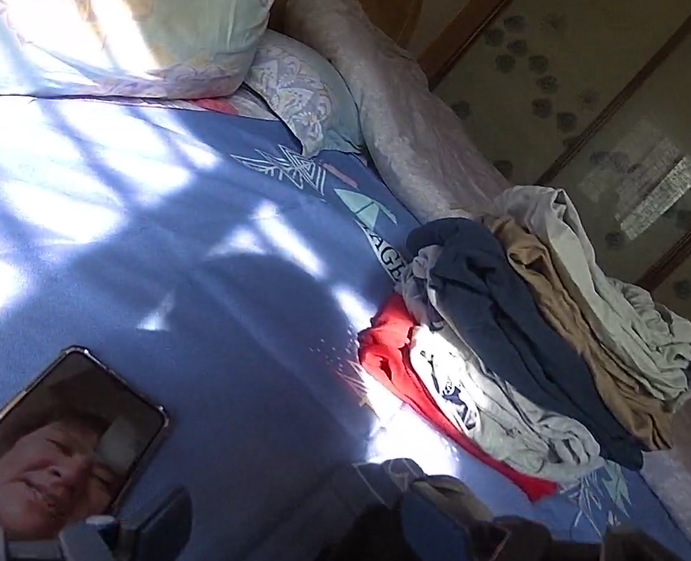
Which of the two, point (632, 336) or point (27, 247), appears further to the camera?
point (632, 336)

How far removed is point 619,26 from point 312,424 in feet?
7.728

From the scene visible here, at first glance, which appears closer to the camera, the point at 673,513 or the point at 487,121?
the point at 673,513

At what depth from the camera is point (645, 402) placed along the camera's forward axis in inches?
18.02

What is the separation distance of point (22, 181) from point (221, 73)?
1.375ft

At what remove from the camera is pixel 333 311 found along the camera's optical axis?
0.512 metres

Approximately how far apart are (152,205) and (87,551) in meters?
0.410

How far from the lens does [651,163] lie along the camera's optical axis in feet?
6.458

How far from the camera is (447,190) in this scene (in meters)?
0.984

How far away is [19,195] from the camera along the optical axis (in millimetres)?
339

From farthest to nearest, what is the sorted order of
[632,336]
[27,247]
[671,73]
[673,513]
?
1. [671,73]
2. [673,513]
3. [632,336]
4. [27,247]

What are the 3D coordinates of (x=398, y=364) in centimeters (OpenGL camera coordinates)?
(4.8, -7.5, -47.1)

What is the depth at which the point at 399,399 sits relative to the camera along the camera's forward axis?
47.2 cm

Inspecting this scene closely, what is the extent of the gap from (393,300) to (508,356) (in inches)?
6.95

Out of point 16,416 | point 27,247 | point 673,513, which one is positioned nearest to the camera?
point 16,416

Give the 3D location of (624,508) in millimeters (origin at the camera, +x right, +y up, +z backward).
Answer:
(444, -331, -679)

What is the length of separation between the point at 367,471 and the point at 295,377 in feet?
0.298

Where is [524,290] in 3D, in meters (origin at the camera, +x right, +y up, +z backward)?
(0.148, -0.005, -0.419)

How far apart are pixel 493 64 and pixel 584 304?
2116mm

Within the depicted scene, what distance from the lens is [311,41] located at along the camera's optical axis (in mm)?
1088

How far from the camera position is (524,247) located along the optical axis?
422 millimetres

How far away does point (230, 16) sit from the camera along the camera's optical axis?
25.86 inches

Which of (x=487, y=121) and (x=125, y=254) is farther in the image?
(x=487, y=121)
